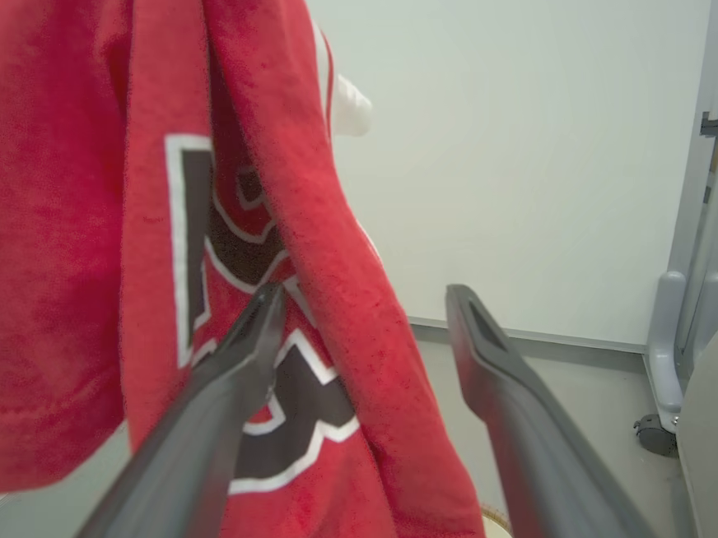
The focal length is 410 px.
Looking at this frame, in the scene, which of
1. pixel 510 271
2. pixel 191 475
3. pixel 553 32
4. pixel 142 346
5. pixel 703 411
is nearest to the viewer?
pixel 191 475

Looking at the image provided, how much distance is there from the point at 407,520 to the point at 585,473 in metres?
0.071

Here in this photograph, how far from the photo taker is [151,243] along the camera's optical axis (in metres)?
0.089

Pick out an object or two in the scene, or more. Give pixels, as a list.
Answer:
- dark logo [231,255]
- basket [501,529]

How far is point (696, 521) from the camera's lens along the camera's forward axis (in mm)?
442

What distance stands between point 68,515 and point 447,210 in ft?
2.894

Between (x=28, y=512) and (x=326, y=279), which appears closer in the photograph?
(x=326, y=279)

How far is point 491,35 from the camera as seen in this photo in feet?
2.168

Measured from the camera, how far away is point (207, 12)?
92mm

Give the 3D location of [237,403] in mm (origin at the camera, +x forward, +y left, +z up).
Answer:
(78, 24, -26)

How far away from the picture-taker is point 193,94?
0.091 m

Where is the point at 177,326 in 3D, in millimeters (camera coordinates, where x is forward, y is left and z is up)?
(93, 42, -13)

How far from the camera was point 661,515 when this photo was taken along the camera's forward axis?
55.9 centimetres

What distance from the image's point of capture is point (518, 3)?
628mm

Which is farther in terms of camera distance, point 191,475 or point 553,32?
point 553,32

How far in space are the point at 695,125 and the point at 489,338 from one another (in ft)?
2.427

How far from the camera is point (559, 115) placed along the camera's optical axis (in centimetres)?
67.1

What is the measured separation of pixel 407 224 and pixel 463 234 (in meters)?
0.119
